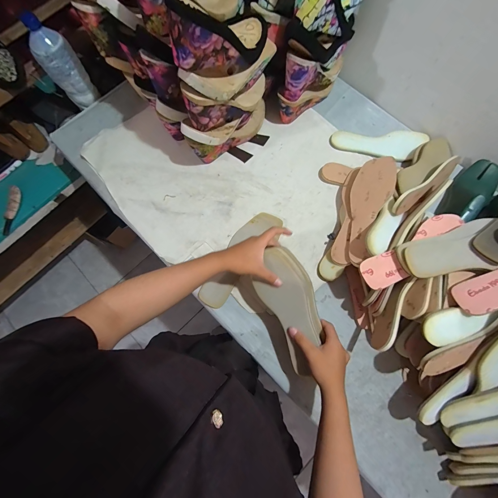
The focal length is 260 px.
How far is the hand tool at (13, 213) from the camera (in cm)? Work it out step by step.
Edges: (17, 186), (6, 236)
Physical span across the view: about 15.2 cm
Span in pixels = sqrt((17 - 6)^2 + (236 - 186)^2) = 51 px
Depth = focal length * physical span / span in pixels = 260 * 15.2 / 51 = 77.5 cm
